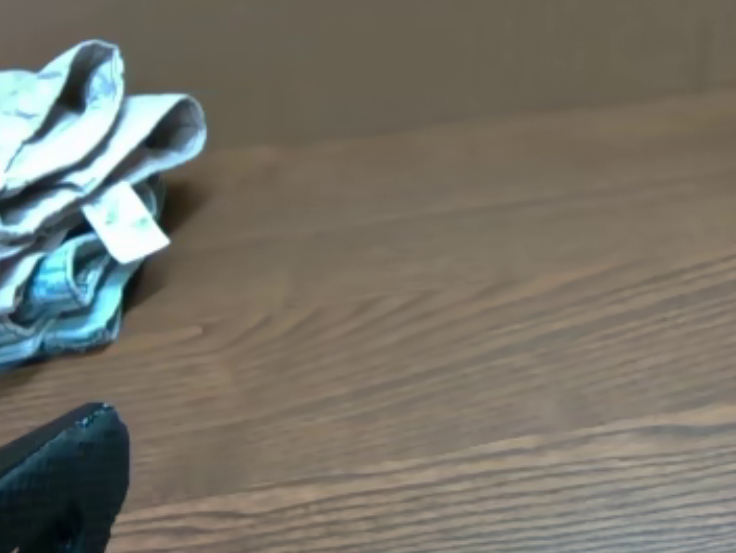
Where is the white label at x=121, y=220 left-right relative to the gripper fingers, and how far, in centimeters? Approximately 19.9 centimeters left.
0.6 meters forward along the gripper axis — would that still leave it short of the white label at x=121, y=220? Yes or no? No
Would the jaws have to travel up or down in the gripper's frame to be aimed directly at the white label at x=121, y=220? The gripper should go down.
